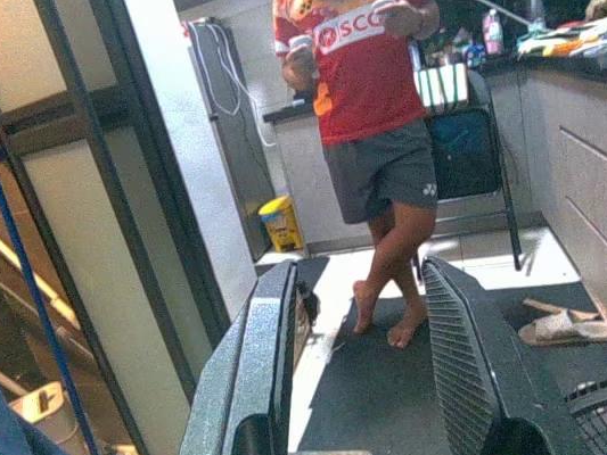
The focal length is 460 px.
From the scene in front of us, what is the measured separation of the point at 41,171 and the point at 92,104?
19.2 centimetres

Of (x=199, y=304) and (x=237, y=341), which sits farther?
(x=199, y=304)

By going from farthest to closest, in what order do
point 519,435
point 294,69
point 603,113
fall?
1. point 294,69
2. point 603,113
3. point 519,435

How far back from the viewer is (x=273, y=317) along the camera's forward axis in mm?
84

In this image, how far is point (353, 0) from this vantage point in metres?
1.271

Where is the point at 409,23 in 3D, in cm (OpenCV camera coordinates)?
(27.6, -53.2, 117.8)

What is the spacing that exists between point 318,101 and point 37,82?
2.548ft

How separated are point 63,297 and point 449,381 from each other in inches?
55.77

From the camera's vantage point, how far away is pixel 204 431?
2.69 inches

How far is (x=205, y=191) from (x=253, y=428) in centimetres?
116.7

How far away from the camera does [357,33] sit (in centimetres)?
128.6

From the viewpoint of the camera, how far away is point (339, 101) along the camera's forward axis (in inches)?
53.97

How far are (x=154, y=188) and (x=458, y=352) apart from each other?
107.1 cm

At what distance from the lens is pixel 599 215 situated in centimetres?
118.9

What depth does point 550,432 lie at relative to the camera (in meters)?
0.064

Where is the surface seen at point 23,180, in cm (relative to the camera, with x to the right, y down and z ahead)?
(-63.7, -10.8, 106.0)

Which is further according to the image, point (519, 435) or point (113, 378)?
point (113, 378)

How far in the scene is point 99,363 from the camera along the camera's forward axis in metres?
1.200

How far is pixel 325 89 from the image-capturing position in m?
1.392

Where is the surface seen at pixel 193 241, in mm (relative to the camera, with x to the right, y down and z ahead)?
(-266, 34, 1128)

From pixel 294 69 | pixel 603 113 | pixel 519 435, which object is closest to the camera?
pixel 519 435

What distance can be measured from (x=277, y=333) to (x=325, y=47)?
136.6cm

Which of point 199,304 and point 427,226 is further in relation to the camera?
point 427,226
